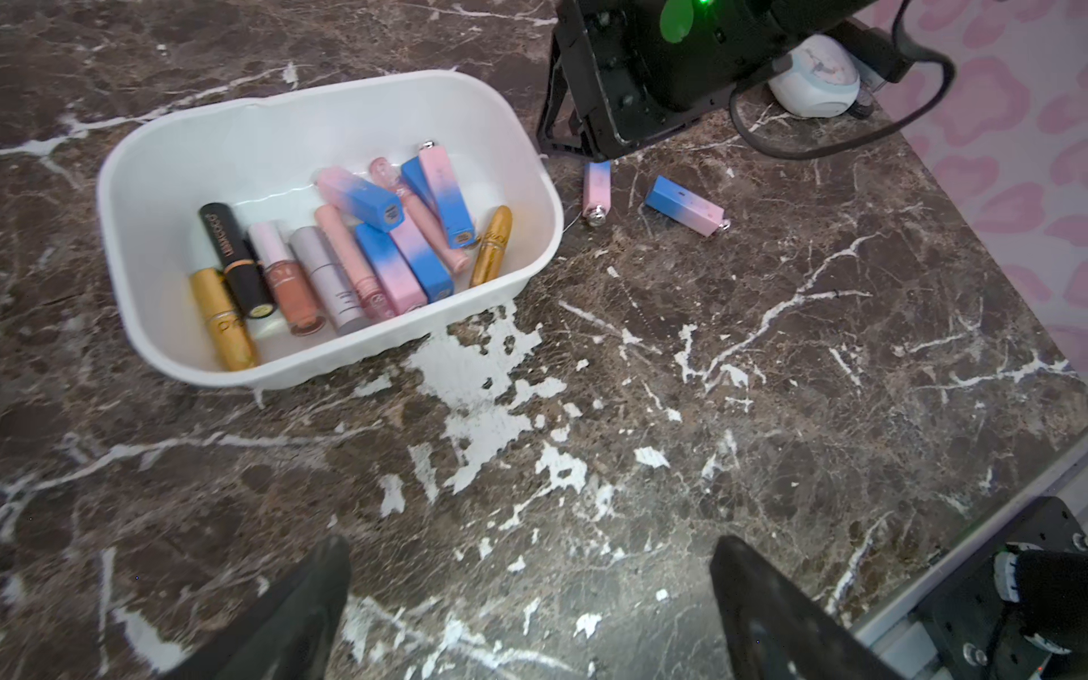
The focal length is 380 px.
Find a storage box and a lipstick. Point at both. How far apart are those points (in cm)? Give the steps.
Storage box: pixel (243, 152), depth ≈ 25.5 cm
Lipstick: pixel (224, 232), depth ≈ 25.2 cm
Difference in the image plane ≈ 5.2 cm
Depth difference = 25.5 − 25.2 = 0.3 cm
Distance = √(difference in the image plane² + depth difference²) = √(5.2² + 0.3²) = 5.2 cm
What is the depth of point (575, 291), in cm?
31.8
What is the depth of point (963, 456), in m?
0.344
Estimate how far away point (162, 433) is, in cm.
22.8
